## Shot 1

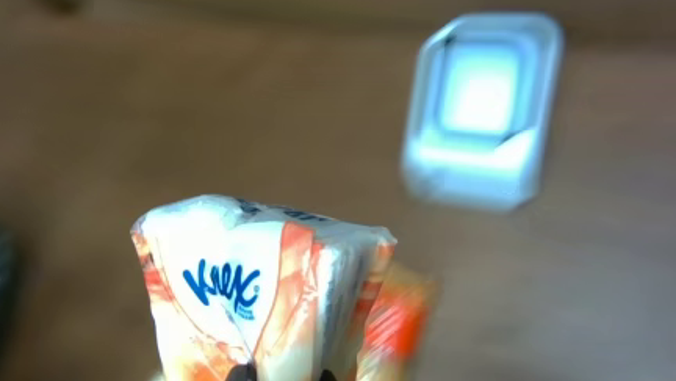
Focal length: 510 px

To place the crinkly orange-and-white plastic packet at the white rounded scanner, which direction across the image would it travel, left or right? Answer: right
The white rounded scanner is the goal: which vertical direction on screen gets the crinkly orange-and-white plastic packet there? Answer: up
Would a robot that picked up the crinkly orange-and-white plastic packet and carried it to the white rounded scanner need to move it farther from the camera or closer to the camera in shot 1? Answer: farther
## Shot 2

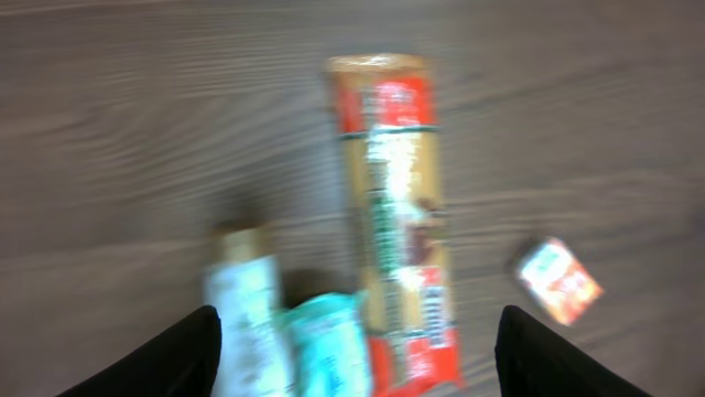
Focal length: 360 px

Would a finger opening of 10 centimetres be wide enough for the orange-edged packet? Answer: yes
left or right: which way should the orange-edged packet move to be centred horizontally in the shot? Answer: left
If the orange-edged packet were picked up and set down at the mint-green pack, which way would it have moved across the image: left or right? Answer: left
